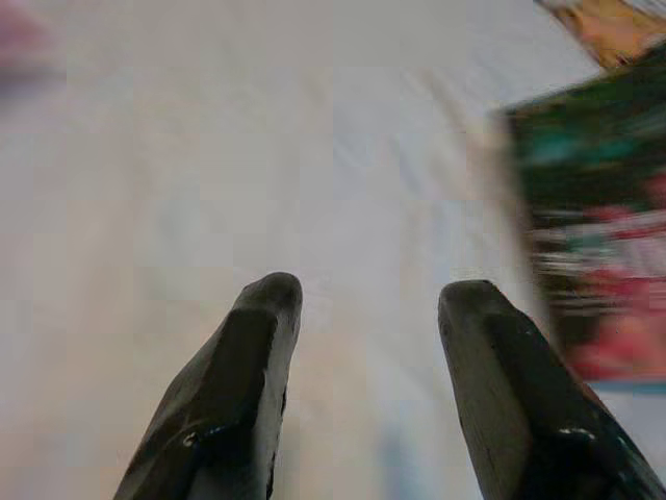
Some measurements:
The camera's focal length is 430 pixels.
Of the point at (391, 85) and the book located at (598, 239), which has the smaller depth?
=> book located at (598, 239)
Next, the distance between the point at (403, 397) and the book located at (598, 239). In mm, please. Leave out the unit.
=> 138
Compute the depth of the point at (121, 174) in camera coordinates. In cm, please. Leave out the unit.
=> 25.7
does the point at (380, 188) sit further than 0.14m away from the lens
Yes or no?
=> yes
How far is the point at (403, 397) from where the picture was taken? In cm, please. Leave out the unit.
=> 18.2
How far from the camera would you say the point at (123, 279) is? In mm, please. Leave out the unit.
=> 207
